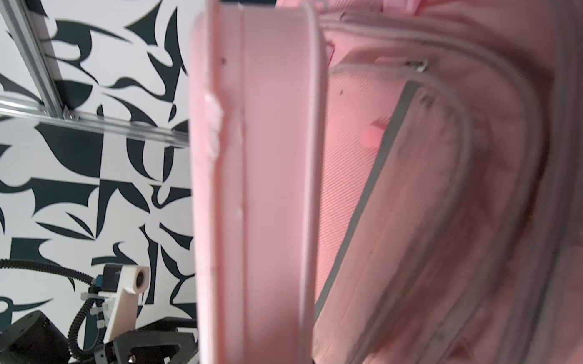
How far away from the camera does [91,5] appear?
466 millimetres

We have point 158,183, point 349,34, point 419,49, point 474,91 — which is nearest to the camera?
point 474,91

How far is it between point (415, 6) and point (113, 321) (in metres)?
0.376

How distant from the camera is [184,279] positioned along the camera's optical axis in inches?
30.36

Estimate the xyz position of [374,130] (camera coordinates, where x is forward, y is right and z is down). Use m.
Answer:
(0.197, 0.053, -0.031)

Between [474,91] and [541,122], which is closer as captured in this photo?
[541,122]

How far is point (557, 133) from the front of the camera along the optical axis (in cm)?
12.5

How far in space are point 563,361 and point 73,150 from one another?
3.007 ft

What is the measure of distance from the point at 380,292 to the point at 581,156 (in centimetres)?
10.5

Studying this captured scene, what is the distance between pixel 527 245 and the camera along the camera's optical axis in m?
0.128

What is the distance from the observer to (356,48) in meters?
0.227

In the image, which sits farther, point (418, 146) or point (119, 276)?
point (119, 276)

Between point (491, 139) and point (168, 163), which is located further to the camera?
point (168, 163)

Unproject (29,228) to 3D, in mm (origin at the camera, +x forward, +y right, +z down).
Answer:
(605, -640, 104)

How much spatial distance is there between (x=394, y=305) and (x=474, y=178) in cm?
7.7

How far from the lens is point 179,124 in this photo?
0.808m

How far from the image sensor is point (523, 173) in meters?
0.133

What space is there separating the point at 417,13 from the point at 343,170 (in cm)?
10.7

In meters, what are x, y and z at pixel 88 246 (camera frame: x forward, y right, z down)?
(0.663, -0.531, 0.156)

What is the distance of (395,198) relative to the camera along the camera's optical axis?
17.6 centimetres

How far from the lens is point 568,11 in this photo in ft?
0.436

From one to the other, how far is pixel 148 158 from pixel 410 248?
818mm

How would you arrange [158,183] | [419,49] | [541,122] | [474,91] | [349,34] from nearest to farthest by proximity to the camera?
[541,122] < [474,91] < [419,49] < [349,34] < [158,183]
